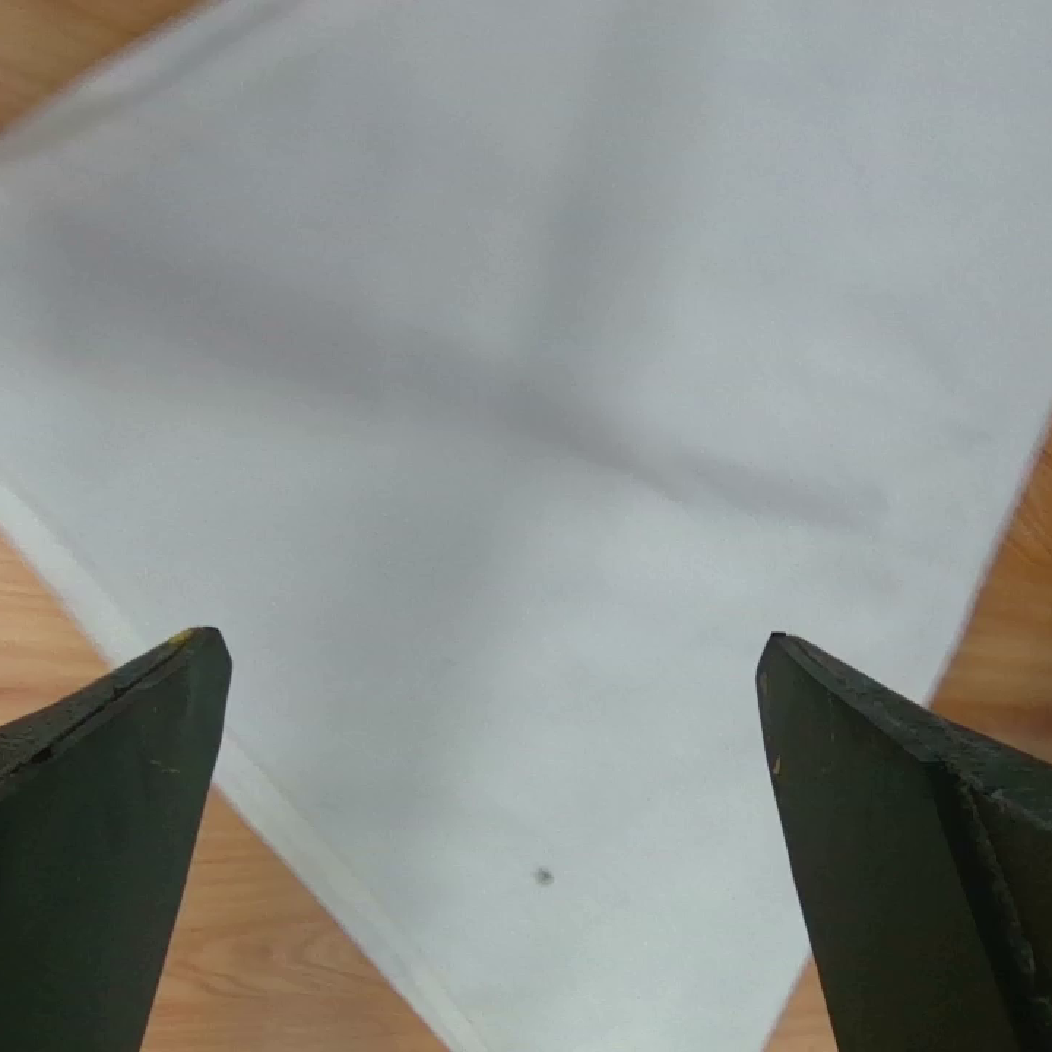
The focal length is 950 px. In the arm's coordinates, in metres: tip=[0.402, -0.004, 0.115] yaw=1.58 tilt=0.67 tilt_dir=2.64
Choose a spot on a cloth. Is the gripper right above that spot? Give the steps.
Cloth: pixel (474, 345)
Spot straight below the gripper: (350, 495)
Error right in the image ≈ 0.032 m
Error up in the image ≈ 0.037 m
Image right, in the arm's axes = (cos(yaw), sin(yaw)) = (cos(1.58), sin(1.58)) = (-0.009, 1.000)
Image up, in the arm's axes = (-sin(yaw), cos(yaw)) = (-1.000, -0.009)
Move = error right * image right + error up * image up = 0.032 * (-0.009, 1.000) + 0.037 * (-1.000, -0.009) = (-0.037, 0.032) m
Target = tip + move = (0.402, -0.004) + (-0.037, 0.032) = (0.365, 0.028) m
Distance to move = sqrt((-0.037)^2 + 0.032^2) = 0.049 m
Lined up (within 0.02 m)? 0.049 >= 0.02, so no
